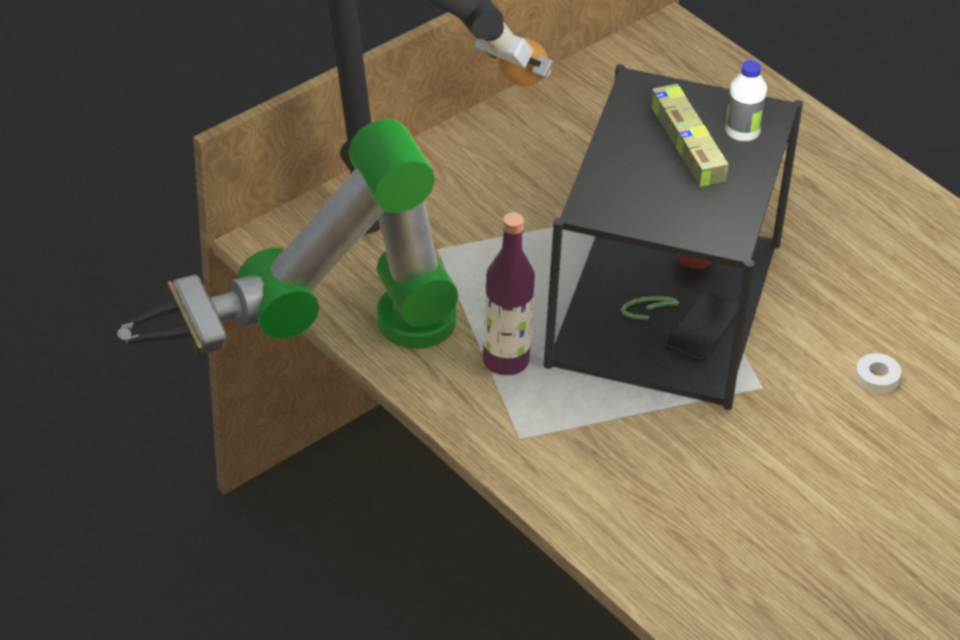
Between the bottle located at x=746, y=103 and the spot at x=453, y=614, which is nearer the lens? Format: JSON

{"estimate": "bottle located at x=746, y=103"}

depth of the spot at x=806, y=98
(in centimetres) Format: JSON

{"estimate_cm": 434}

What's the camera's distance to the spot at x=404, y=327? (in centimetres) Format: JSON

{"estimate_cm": 384}

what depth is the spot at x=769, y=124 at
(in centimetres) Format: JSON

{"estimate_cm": 379}

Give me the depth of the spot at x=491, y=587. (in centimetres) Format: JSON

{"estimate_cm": 432}

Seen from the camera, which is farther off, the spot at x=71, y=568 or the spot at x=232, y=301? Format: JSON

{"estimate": "spot at x=71, y=568"}

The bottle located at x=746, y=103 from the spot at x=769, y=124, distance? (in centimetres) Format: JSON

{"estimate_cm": 10}

